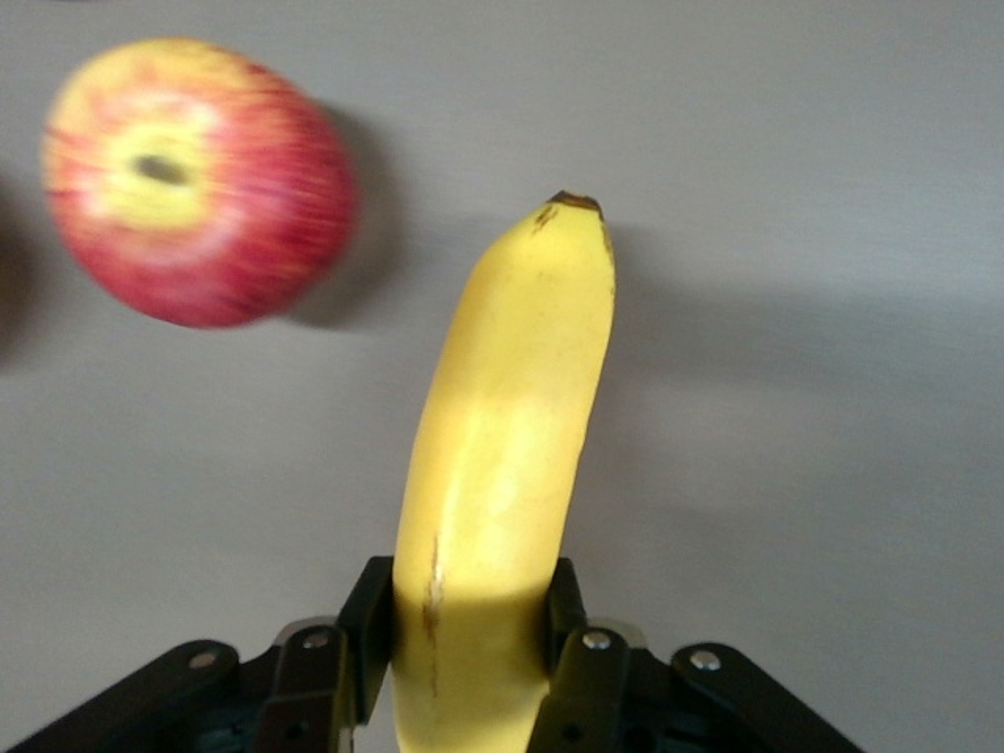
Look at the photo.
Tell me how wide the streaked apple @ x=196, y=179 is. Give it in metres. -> ~0.07 metres.
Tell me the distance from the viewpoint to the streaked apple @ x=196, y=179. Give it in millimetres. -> ~143 millimetres.
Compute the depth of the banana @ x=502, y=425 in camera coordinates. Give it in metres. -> ~0.13 metres.
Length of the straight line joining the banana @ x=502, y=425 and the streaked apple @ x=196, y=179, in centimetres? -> ~9 centimetres.
